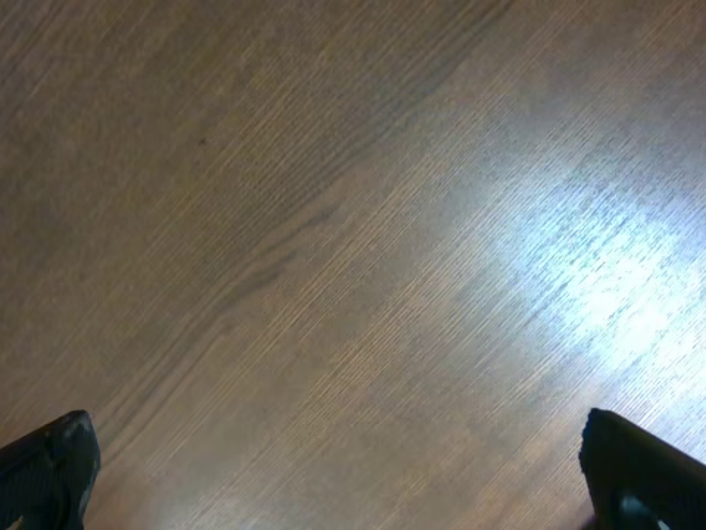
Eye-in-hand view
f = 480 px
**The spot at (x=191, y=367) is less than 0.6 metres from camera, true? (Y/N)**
Y

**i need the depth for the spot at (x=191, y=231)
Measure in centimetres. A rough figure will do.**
Approximately 28 centimetres

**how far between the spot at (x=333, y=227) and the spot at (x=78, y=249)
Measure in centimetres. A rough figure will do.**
Approximately 15 centimetres

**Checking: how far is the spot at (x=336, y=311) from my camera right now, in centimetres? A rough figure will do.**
Approximately 31 centimetres

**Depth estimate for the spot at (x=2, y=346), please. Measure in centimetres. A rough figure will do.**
Approximately 28 centimetres

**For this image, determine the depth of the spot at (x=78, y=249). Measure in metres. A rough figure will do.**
Approximately 0.27 metres

